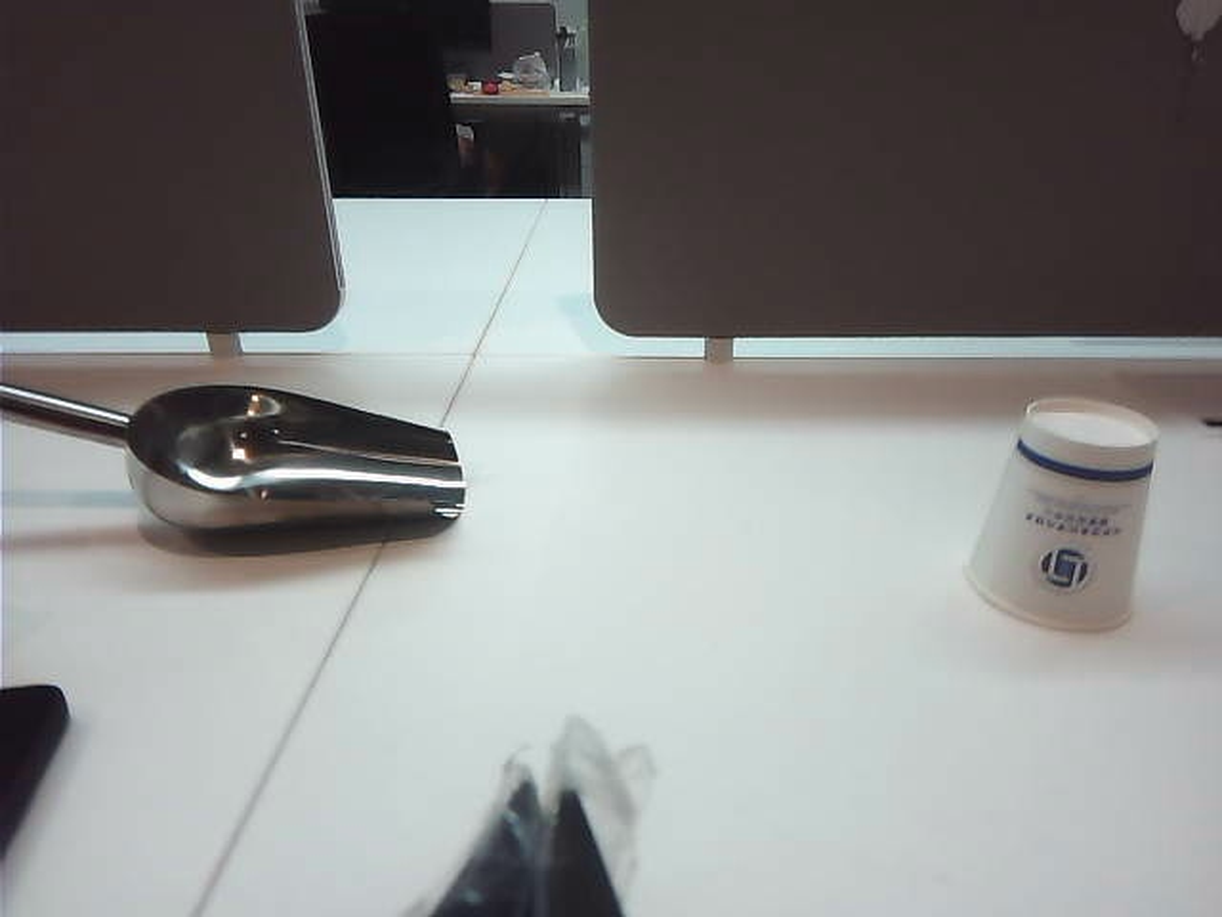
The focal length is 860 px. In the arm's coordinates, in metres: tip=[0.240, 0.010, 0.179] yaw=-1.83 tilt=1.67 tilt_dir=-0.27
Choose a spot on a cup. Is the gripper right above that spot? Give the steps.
Cup: pixel (1054, 558)
Where the gripper would land: below the image
Error right in the image ≈ 0.193 m
Error up in the image ≈ 0.261 m
Image right, in the arm's axes = (cos(yaw), sin(yaw)) = (cos(-1.83), sin(-1.83)) = (-0.256, -0.967)
Image up, in the arm's axes = (-sin(yaw), cos(yaw)) = (0.967, -0.256)
Move = error right · image right + error up · image up = 0.193 · (-0.256, -0.967) + 0.261 · (0.967, -0.256) = (0.203, -0.253) m
Goal = tip + move = (0.240, 0.010) + (0.203, -0.253) = (0.443, -0.243) m
Length of the move = √(0.203² + (-0.253)²) = 0.324 m
Lined up (within 0.02 m)? 0.324 ≥ 0.02, so no
